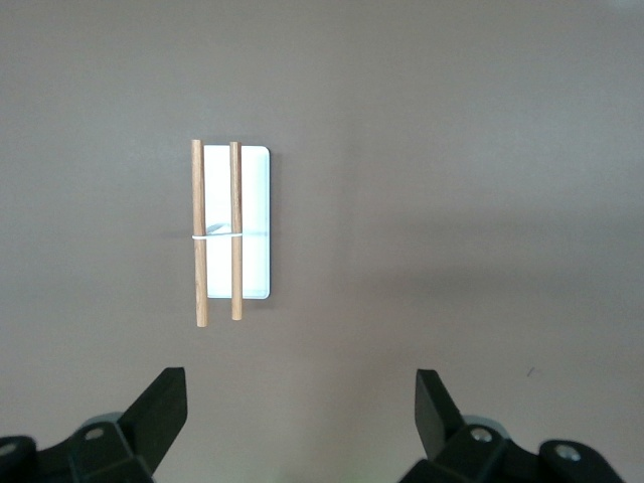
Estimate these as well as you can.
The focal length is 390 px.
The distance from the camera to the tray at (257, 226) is 613 mm.
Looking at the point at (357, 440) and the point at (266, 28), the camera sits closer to the point at (266, 28).
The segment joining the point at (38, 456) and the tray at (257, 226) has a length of 515 mm.
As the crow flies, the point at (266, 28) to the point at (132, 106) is 236 mm.
